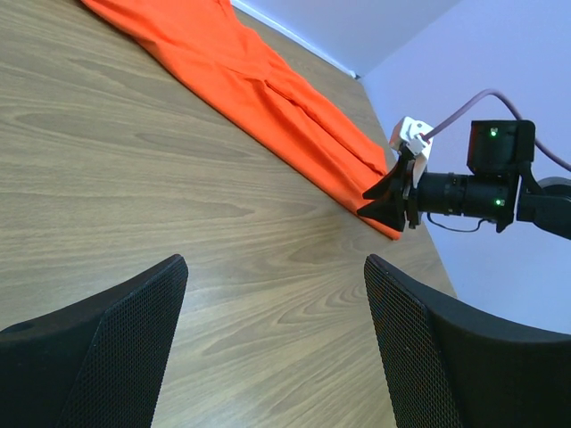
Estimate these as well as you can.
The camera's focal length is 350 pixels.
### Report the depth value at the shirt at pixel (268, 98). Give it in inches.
20.0 in

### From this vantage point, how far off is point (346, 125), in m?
0.674 m

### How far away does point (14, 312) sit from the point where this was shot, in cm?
21.7 cm

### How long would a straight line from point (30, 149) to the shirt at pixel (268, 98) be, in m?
0.321 m

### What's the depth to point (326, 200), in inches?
21.8 in

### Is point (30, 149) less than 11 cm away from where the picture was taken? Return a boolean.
False

